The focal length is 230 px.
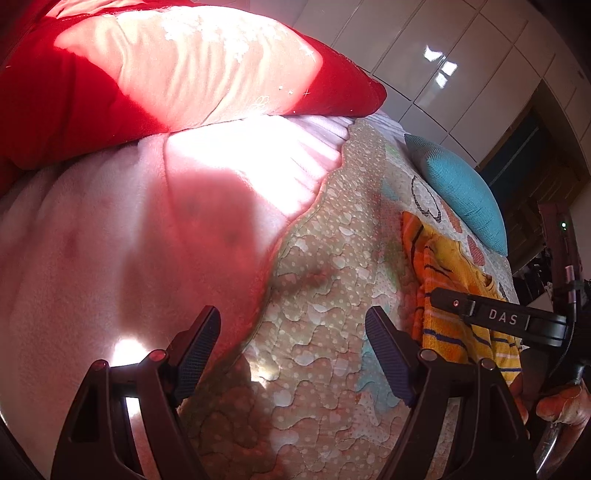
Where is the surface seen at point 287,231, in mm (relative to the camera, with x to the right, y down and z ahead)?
(-5, -13, 185)

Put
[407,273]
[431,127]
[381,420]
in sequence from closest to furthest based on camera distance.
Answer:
[381,420], [407,273], [431,127]

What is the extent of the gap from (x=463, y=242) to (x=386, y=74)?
1766mm

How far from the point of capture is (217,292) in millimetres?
137

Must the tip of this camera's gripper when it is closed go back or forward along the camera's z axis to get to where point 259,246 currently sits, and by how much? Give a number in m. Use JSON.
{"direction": "forward", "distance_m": 0.042}

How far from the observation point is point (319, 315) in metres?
0.16

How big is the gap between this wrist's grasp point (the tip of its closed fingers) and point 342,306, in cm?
5.8

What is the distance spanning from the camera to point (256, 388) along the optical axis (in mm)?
106

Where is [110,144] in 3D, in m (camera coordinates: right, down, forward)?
(-0.172, -0.097, 0.146)

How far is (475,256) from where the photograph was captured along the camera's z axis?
0.43m

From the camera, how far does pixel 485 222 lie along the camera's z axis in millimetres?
476

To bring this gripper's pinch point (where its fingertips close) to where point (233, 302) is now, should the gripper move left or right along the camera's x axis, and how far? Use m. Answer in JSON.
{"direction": "left", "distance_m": 0.037}

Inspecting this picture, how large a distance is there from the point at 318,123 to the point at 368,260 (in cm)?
34.8

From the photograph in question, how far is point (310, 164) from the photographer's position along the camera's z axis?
28.0cm

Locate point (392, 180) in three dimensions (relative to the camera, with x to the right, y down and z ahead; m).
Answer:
(0.192, -0.128, 0.396)

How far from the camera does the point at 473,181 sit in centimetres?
46.0

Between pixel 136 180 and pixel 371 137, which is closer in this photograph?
pixel 136 180

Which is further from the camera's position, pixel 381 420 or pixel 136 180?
pixel 136 180

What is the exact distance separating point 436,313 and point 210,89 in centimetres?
31.5

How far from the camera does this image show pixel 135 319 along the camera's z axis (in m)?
0.10

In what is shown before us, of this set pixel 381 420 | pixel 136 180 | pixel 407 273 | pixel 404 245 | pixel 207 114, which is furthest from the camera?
pixel 404 245

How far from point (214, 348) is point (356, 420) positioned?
0.11 meters

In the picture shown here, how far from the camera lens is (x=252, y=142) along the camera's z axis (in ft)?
0.87

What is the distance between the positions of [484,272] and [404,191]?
306 mm

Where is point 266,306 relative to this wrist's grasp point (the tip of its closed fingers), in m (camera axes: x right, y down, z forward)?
(-0.017, 0.003, 0.010)

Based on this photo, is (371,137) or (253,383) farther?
(371,137)

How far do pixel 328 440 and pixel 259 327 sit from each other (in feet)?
0.28
